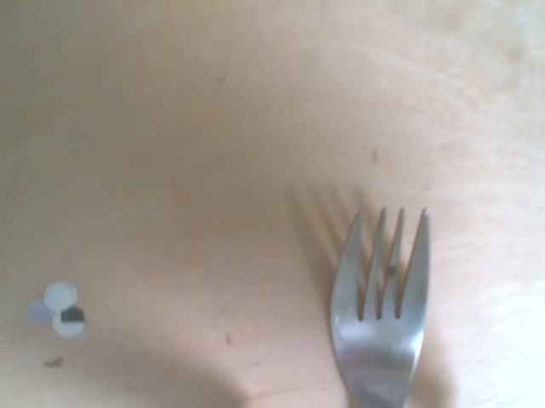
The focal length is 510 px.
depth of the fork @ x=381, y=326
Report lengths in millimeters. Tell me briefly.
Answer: Approximately 152 mm.
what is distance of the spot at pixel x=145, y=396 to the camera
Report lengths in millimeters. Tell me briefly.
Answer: Somewhere near 152 mm.
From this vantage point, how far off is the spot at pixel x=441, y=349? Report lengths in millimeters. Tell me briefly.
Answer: Looks like 156 mm.
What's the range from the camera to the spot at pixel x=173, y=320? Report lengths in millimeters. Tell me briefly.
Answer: I'd say 150 mm.
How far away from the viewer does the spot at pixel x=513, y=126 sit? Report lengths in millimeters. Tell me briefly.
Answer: Around 152 mm.
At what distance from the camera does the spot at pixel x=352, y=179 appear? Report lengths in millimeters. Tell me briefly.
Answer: It's roughly 150 mm from the lens.
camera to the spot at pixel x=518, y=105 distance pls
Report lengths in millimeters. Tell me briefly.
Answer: That's 151 mm.
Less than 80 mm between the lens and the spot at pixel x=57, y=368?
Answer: no
